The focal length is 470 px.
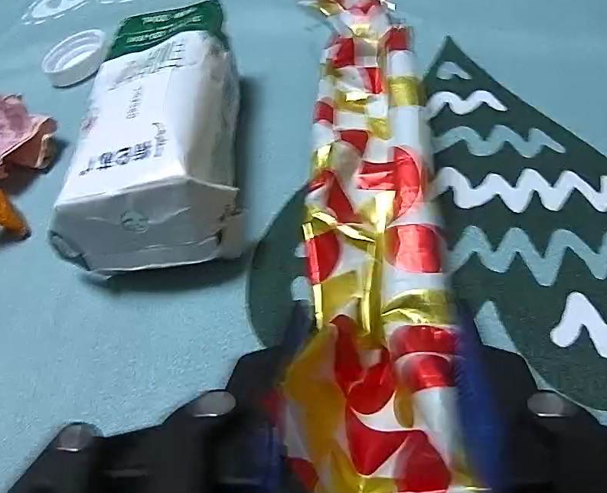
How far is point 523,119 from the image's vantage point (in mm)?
164

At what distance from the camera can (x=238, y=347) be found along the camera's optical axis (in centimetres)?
13.1

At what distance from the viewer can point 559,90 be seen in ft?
0.56

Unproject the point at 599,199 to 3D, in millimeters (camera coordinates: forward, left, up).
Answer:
(139, -101, 15)

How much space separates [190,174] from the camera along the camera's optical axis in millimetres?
118

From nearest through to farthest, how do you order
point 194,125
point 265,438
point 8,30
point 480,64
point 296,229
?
1. point 265,438
2. point 194,125
3. point 296,229
4. point 480,64
5. point 8,30

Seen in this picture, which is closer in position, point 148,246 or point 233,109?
point 148,246

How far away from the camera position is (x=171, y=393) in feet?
0.41

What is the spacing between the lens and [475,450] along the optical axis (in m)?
0.07

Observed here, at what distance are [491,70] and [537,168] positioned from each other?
60 millimetres

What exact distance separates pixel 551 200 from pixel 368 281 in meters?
0.08

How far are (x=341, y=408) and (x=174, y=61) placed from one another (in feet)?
0.38

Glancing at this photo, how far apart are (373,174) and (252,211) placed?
0.05 metres

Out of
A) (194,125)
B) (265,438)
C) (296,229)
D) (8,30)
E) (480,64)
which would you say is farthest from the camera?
(8,30)

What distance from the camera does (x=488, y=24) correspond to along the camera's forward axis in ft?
0.67

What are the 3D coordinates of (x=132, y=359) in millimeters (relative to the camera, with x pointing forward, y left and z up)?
(133, 52, -34)

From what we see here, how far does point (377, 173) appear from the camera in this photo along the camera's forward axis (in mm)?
121

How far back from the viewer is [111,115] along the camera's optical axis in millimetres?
132

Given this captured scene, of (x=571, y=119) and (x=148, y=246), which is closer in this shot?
(x=148, y=246)

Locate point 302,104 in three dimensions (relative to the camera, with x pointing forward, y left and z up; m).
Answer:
(0.184, 0.001, 0.057)

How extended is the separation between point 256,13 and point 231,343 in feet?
0.60
